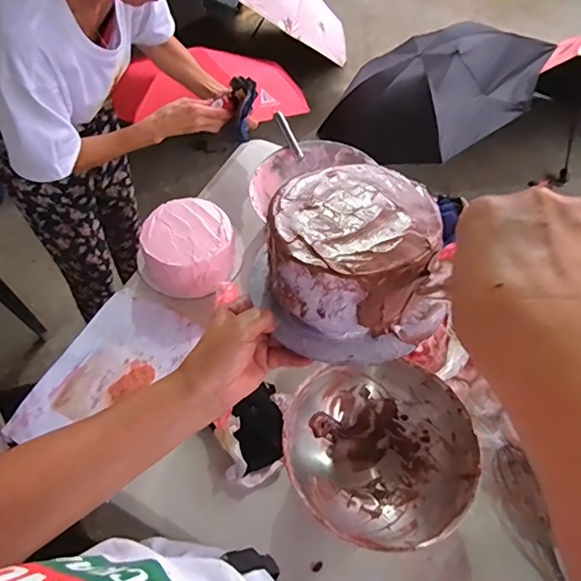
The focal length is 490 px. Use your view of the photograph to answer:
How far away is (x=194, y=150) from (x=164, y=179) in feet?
0.604

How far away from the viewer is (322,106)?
2.480 m

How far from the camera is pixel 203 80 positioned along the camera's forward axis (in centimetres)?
110.5

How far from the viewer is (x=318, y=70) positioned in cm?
247.3

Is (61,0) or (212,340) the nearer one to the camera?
(212,340)

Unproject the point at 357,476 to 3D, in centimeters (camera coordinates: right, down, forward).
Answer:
(9.4, 26.6, 70.7)

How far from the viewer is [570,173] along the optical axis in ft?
7.255

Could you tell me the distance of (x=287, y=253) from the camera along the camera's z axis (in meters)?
0.414

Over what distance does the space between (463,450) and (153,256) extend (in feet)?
1.811

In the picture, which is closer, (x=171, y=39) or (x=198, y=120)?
(x=198, y=120)

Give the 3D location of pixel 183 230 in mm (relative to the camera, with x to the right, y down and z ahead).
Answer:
(-184, -104, 824)

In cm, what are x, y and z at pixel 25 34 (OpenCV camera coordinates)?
(-37.4, -36.2, 65.9)

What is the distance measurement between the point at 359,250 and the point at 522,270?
20.4 cm

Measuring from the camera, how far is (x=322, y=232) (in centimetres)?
42.6

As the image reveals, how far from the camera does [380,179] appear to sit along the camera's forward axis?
1.556 feet

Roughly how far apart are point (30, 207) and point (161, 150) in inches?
44.29

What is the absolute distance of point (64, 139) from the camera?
813mm

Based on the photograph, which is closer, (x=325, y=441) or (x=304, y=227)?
(x=304, y=227)

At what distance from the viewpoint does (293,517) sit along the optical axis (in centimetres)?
67.2

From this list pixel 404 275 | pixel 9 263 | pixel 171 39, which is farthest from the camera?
pixel 9 263

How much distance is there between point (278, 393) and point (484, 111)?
174.8cm

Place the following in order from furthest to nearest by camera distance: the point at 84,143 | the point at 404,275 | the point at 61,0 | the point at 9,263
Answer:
the point at 9,263, the point at 84,143, the point at 61,0, the point at 404,275

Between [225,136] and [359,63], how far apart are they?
1024 millimetres
